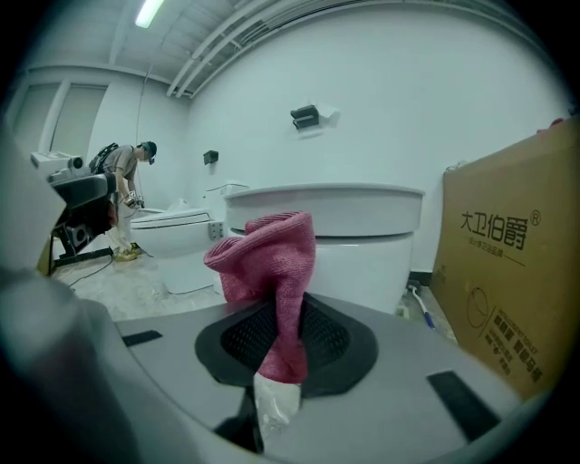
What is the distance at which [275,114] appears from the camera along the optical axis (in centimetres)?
88.4

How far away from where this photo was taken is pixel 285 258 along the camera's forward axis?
3.71 inches

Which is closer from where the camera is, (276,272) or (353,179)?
(276,272)

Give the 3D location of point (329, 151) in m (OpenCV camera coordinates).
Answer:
(0.244, -0.473, 0.764)

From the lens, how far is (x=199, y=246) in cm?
65.0

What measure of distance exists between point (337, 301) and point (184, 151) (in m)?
2.746

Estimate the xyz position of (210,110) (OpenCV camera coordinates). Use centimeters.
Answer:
(-103.3, -154.2, 129.5)

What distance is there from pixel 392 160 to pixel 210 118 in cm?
199.2

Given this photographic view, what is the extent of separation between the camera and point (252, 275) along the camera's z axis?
0.315 feet

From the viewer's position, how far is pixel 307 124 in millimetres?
773

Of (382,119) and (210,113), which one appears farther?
(210,113)

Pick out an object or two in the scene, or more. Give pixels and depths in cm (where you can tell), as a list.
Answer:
- toilet [354, 236]
- pink cloth [271, 271]: 9.4 cm

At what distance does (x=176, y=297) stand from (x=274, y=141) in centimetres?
118.5

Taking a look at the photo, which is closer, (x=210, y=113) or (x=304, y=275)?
(x=304, y=275)

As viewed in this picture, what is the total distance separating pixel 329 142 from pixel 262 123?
1.993 ft

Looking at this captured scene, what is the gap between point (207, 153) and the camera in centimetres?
122.4

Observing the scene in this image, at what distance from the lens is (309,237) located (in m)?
0.097

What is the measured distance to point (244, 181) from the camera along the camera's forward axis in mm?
1132
